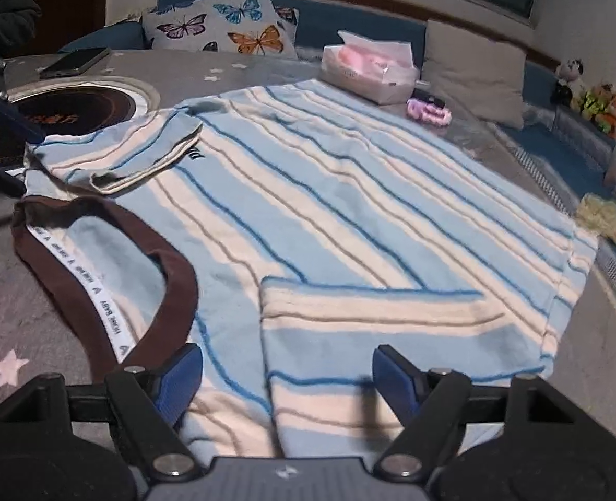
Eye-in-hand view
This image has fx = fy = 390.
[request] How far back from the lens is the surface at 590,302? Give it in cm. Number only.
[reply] 26.2
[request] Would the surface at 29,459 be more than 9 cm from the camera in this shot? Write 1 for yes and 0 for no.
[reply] 0
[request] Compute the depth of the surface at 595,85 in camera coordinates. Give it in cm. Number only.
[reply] 168.1
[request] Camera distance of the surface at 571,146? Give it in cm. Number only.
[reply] 170.8
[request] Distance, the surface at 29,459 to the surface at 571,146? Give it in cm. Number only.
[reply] 231.8
